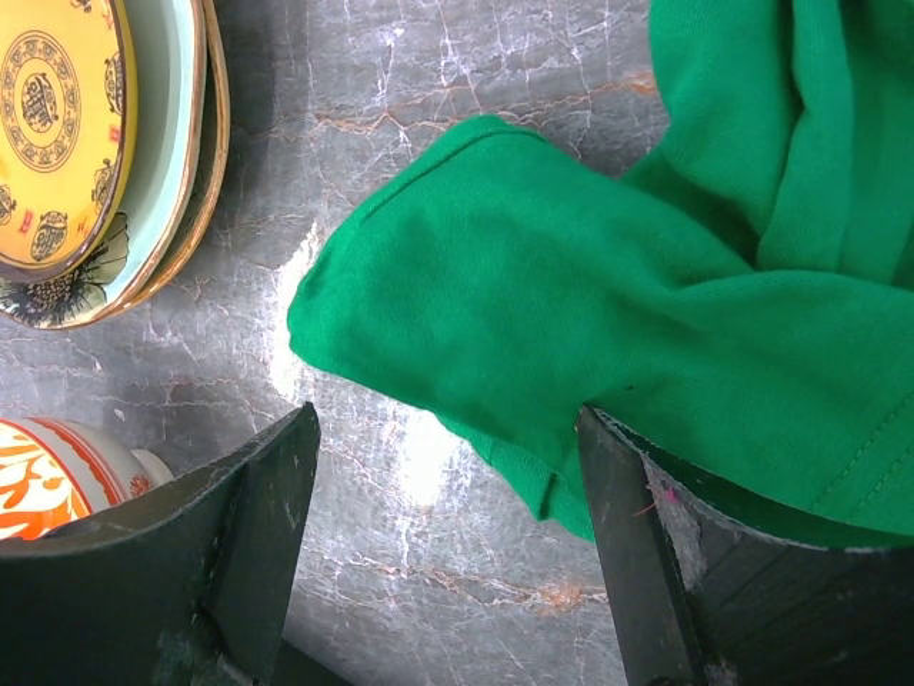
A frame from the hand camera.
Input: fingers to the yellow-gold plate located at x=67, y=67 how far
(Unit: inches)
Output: Distance from the claw tips to the yellow-gold plate located at x=67, y=67 is estimated at 8.3 in.
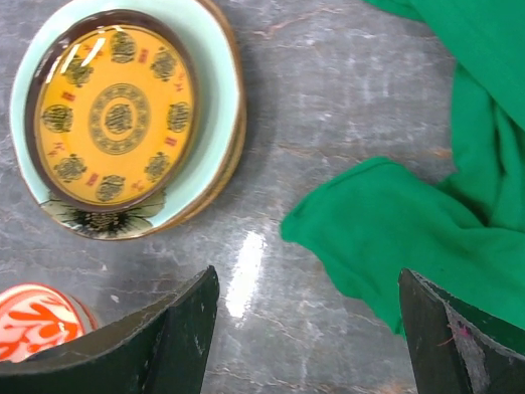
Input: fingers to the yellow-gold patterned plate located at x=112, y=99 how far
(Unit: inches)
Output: Distance from the claw tips to the yellow-gold patterned plate located at x=112, y=99 is estimated at 9.7 in.
